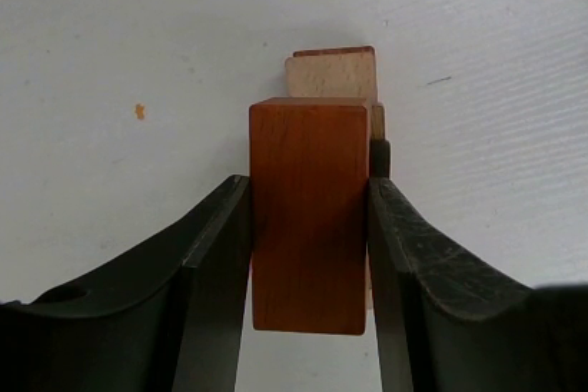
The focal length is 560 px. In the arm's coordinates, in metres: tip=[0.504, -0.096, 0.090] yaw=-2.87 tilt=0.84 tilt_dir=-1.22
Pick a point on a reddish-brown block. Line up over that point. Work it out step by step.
Reddish-brown block: at (309, 212)
Where the gripper would land: (308, 187)
Offset right in the picture ~ 0.002 m
Offset up in the picture ~ -0.005 m
Picture right, in the arm's axes = (cos(yaw), sin(yaw)) = (cos(-2.87), sin(-2.87)) = (-0.963, -0.268)
Picture up, in the arm's axes = (-sin(yaw), cos(yaw)) = (0.268, -0.963)
Move = offset right * picture right + offset up * picture up = 0.002 * (-0.963, -0.268) + (-0.005) * (0.268, -0.963) = (-0.003, 0.004) m
Target = tip + move = (0.504, -0.096) + (-0.003, 0.004) = (0.501, -0.092) m
Length of the move = sqrt((-0.003)**2 + 0.004**2) = 0.005 m
Lined up already (within 0.02 m)? 0.005 < 0.02, so yes
